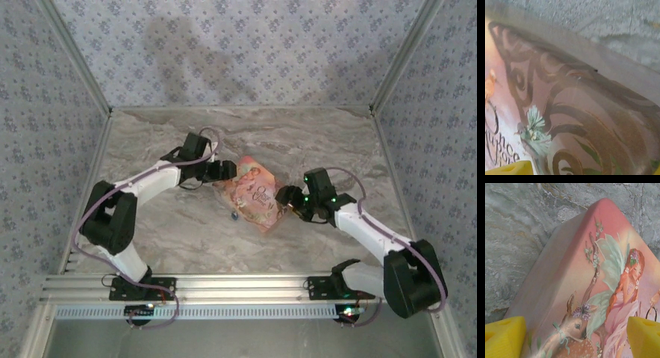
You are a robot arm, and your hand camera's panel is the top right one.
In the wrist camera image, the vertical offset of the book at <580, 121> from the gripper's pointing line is 3 centimeters up.
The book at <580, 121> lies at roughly 8 centimeters from the camera.
